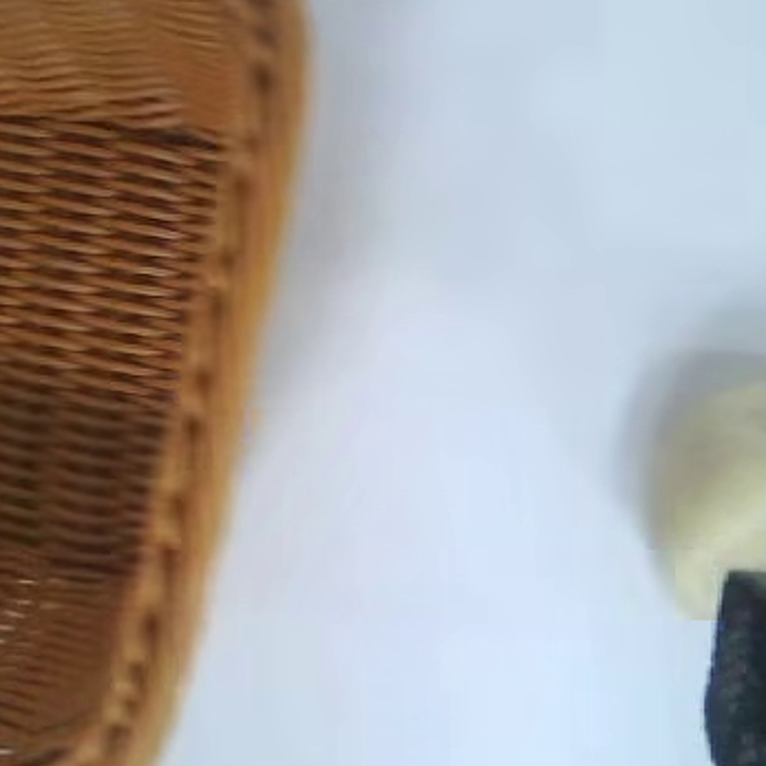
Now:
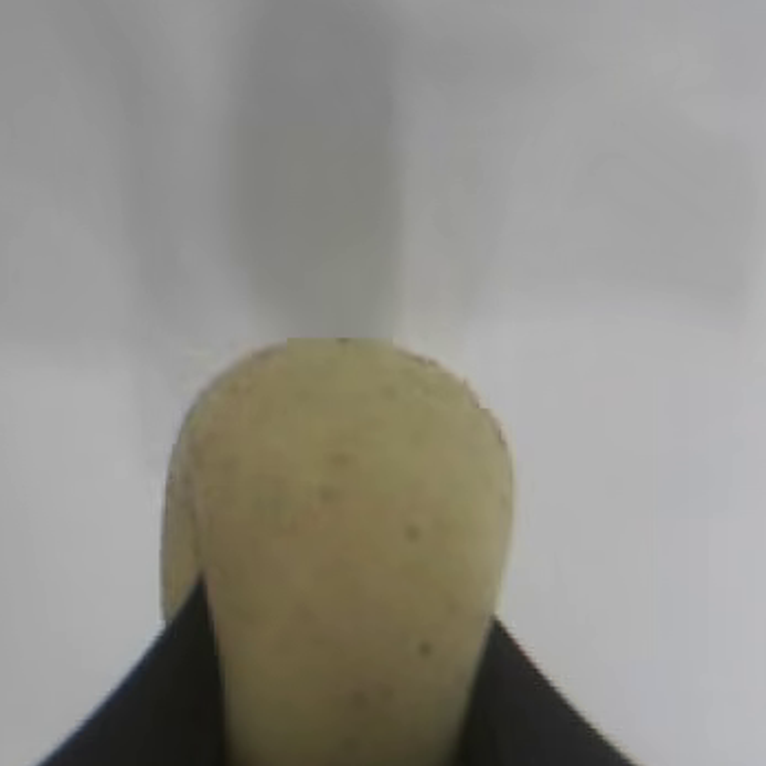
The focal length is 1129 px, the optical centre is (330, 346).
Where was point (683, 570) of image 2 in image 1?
out of view
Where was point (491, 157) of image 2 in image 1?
out of view
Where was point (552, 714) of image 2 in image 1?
on the gripper
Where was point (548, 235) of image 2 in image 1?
out of view
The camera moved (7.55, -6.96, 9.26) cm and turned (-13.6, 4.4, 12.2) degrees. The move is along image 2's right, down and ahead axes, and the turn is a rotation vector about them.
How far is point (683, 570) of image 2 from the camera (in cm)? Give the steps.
Match in image 1: out of view, so can't triangulate
Depth: about 18.6 cm
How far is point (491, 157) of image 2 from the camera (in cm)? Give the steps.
Match in image 1: out of view, so can't triangulate
Depth: about 16.8 cm
